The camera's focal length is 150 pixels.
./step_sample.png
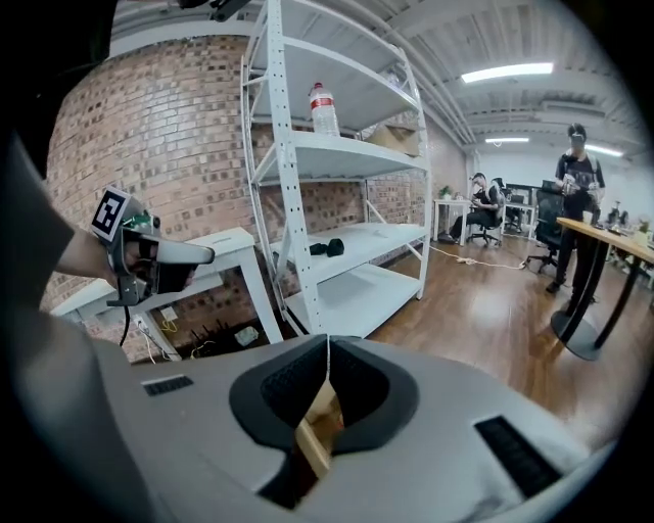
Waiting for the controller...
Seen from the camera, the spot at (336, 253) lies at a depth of 57.6 cm.
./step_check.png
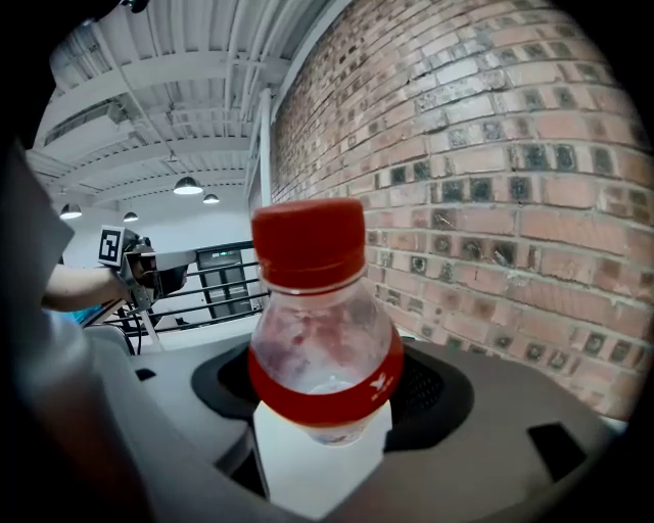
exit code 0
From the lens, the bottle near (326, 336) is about 6.7 cm away.
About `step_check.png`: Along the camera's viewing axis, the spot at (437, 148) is 26.9 cm out.
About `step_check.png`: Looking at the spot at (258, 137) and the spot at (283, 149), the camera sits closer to the spot at (283, 149).
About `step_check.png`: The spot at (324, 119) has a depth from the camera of 61.2 cm.
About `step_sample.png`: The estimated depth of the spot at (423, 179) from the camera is 201.3 cm.
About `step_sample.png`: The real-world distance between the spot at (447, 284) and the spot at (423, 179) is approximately 168.0 cm.
